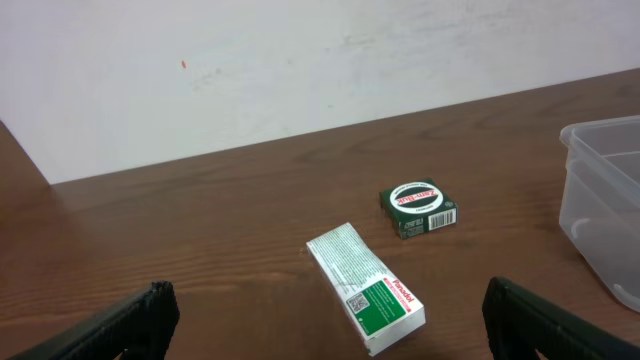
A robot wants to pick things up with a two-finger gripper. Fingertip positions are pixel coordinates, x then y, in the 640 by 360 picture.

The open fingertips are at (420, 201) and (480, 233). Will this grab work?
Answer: No

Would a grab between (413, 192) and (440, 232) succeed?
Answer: Yes

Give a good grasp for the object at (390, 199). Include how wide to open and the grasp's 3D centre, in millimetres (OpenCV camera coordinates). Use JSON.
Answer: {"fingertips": [[383, 225], [461, 212]], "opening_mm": 83, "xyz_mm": [107, 41, 349]}

